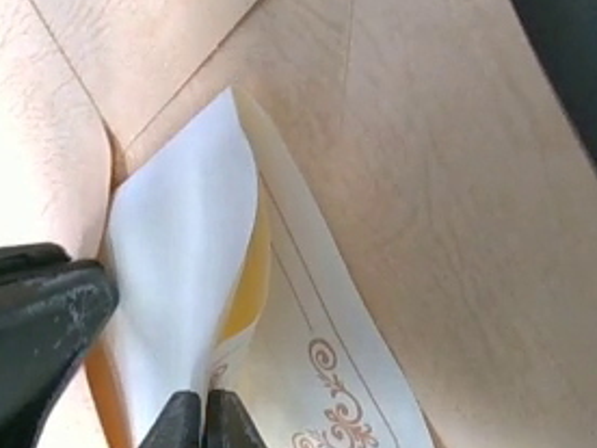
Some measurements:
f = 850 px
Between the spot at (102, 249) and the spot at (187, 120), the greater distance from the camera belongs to the spot at (102, 249).
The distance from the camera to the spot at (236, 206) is 139 mm.
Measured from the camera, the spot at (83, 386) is 189 mm away.
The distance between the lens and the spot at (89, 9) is 152 mm.
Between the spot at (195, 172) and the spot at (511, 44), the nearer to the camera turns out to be the spot at (511, 44).
